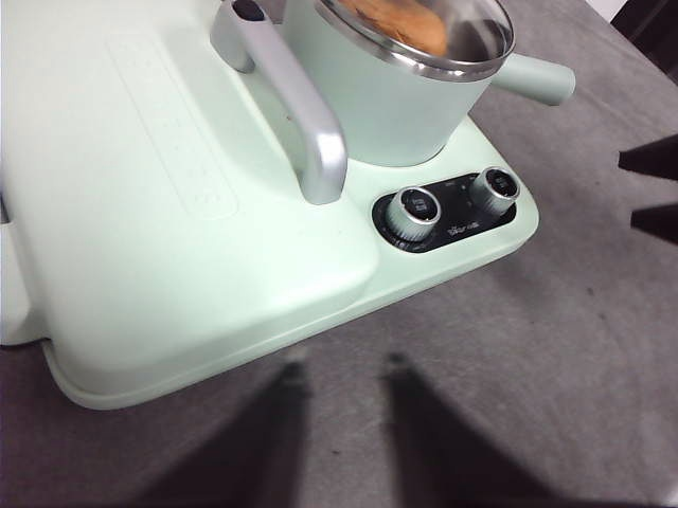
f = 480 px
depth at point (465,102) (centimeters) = 33.5
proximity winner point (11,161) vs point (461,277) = point (11,161)
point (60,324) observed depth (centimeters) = 19.8
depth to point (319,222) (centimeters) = 26.4
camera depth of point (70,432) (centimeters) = 25.1
